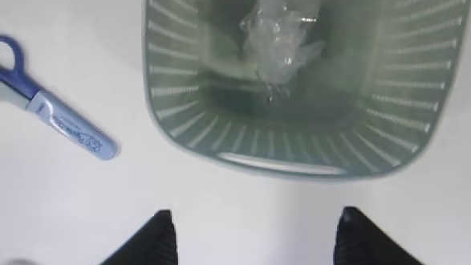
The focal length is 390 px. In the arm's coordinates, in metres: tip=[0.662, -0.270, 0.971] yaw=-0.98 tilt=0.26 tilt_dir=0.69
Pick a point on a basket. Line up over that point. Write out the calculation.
Basket: at (241, 156)
Spot straight below the gripper: (255, 147)
Error right in the picture ≈ -0.009 m
Error up in the picture ≈ -0.002 m
Picture right, in the arm's axes = (cos(yaw), sin(yaw)) = (cos(-0.98), sin(-0.98)) = (0.557, -0.830)
Picture up, in the arm's axes = (-sin(yaw), cos(yaw)) = (0.830, 0.557)
Move = error right · picture right + error up · picture up = -0.009 · (0.557, -0.830) + (-0.002) · (0.830, 0.557) = (-0.007, 0.006) m
Target = tip + move = (0.662, -0.270) + (-0.007, 0.006) = (0.655, -0.264) m
Length of the move = √((-0.007)² + 0.006²) = 0.009 m
Lined up to begin with (within 0.02 m)? 0.009 < 0.02, so yes
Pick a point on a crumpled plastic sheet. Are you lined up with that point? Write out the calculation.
Crumpled plastic sheet: at (276, 35)
Spot straight below the gripper: (255, 147)
Error right in the picture ≈ 0.014 m
Error up in the picture ≈ 0.069 m
Picture right, in the arm's axes = (cos(yaw), sin(yaw)) = (cos(-0.98), sin(-0.98)) = (0.557, -0.830)
Picture up, in the arm's axes = (-sin(yaw), cos(yaw)) = (0.830, 0.557)
Move = error right · picture right + error up · picture up = 0.014 · (0.557, -0.830) + 0.069 · (0.830, 0.557) = (0.065, 0.027) m
Target = tip + move = (0.662, -0.270) + (0.065, 0.027) = (0.727, -0.243) m
Length of the move = √(0.065² + 0.027²) = 0.070 m
Lined up (within 0.02 m)? 0.070 ≥ 0.02, so no
